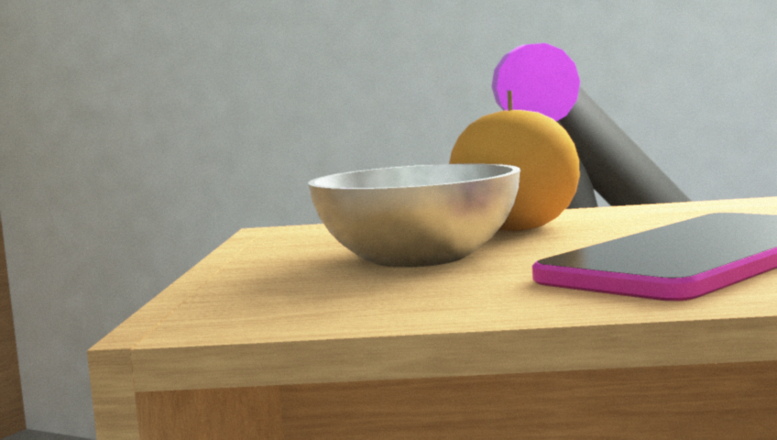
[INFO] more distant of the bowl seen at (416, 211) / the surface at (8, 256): The surface at (8, 256)
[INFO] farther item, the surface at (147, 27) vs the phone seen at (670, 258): The surface at (147, 27)
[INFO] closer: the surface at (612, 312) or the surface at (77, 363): The surface at (612, 312)
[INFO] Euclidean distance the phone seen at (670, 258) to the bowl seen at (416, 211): 10 cm
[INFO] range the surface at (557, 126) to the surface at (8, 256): 426 cm
